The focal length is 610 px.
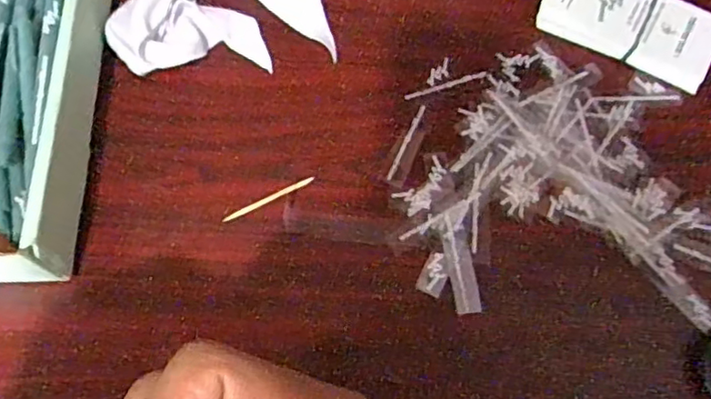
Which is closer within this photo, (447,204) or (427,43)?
(447,204)

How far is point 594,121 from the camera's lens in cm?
39.4

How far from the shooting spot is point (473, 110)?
1.289 feet

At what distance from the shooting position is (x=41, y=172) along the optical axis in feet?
1.00

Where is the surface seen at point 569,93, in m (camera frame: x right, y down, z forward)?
(0.138, -0.068, 0.401)

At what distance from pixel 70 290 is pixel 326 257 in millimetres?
144

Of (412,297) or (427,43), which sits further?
(427,43)

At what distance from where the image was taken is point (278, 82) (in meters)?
0.39

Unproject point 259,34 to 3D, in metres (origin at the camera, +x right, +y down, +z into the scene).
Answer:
(-0.063, -0.108, 0.401)

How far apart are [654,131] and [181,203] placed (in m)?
0.30

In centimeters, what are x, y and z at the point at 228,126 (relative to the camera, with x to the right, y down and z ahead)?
(-7.9, -4.5, 37.9)

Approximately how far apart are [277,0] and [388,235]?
176 mm

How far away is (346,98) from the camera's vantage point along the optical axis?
1.280 ft

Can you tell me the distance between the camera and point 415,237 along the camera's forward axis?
14.21 inches

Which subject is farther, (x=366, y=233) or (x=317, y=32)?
(x=317, y=32)

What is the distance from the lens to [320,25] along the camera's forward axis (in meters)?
0.41

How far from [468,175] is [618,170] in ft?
0.30

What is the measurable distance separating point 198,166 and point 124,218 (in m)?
0.05

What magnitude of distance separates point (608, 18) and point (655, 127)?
0.252 ft

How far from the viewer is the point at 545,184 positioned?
377mm

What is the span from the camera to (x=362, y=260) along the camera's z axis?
0.36 metres
